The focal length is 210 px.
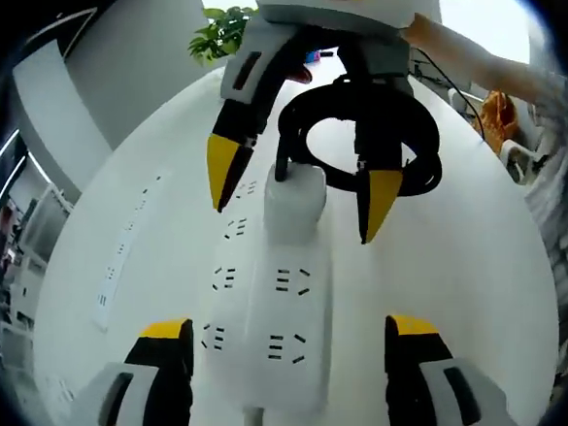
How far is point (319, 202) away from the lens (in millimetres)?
115

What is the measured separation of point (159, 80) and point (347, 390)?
2.530 m

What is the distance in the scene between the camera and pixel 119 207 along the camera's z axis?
312 millimetres

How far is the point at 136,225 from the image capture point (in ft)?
0.851

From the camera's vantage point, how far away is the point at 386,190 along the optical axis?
103mm

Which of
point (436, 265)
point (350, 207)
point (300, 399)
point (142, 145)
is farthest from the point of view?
point (142, 145)

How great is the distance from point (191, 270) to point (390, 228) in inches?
7.75

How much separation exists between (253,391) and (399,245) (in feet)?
0.521

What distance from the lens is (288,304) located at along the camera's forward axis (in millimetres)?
122

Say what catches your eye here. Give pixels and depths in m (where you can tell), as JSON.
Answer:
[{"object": "white desk", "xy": [469, 273]}, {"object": "white power strip", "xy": [273, 326], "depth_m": 0.113}, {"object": "white charger", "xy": [294, 190], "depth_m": 0.115}]

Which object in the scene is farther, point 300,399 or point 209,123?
point 209,123

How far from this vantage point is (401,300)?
13.0cm

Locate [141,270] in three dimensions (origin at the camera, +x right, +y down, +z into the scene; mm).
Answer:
(-177, 68, 203)

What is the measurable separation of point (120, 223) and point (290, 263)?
0.322 metres

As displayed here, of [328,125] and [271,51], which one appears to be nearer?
[271,51]

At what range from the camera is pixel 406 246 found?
156mm

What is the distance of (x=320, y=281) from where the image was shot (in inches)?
5.24

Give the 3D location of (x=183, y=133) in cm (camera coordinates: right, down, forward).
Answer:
(-24.1, -19.6, 43.2)
